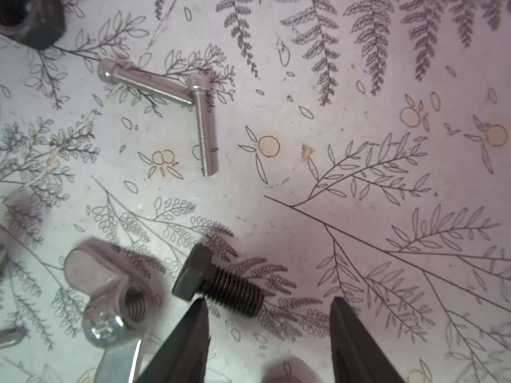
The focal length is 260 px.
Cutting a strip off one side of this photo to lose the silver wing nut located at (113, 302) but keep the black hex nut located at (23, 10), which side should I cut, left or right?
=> right
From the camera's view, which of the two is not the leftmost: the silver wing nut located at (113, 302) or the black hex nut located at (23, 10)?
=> the silver wing nut
